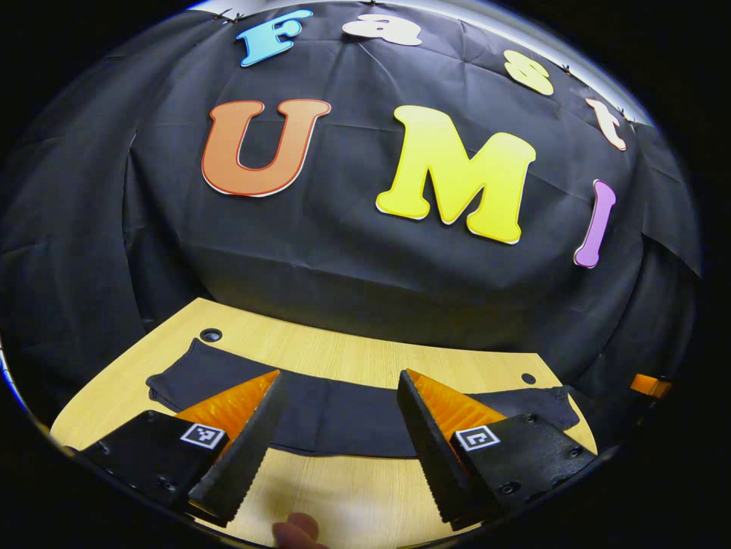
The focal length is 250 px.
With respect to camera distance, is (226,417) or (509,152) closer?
(226,417)

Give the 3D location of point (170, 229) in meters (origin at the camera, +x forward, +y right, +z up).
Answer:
(0.483, -0.511, 0.141)

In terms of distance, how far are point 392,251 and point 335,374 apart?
1.022ft

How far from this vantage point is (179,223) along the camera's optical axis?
478mm

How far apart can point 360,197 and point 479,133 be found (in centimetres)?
31.9

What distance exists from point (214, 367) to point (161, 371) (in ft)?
0.373

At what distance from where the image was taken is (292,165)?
17.62 inches

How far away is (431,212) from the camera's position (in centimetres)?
46.5

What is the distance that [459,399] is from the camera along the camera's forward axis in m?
0.103

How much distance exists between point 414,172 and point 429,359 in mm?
493

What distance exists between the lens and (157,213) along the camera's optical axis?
1.519 feet

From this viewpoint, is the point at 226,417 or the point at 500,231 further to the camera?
the point at 500,231

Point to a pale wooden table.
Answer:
(352, 354)

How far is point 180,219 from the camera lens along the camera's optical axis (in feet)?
1.556

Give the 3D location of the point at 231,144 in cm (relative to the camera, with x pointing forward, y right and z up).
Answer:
(42.8, -30.6, 34.8)

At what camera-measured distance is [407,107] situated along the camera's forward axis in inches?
15.22

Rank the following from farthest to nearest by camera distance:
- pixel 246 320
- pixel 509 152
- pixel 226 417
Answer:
pixel 246 320 → pixel 509 152 → pixel 226 417

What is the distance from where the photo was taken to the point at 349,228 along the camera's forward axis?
480mm
